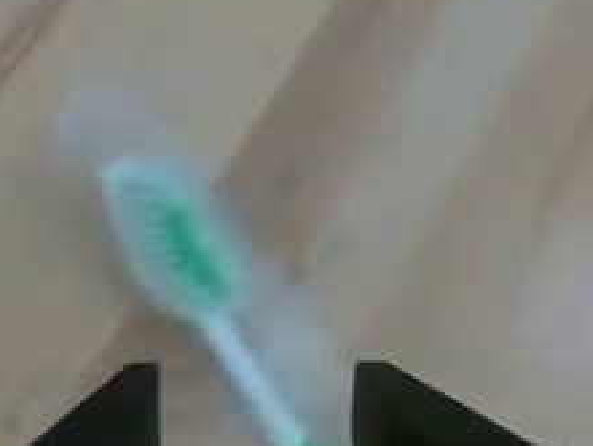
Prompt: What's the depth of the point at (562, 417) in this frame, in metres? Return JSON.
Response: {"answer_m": 0.226}

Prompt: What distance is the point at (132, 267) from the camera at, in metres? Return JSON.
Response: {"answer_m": 0.161}

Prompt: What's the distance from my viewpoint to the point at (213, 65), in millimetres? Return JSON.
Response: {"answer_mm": 173}

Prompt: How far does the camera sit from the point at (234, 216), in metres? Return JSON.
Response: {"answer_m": 0.174}

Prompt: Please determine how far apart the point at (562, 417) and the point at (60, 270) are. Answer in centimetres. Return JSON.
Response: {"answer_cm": 13.6}

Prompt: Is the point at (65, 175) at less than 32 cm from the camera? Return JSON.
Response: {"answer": true}

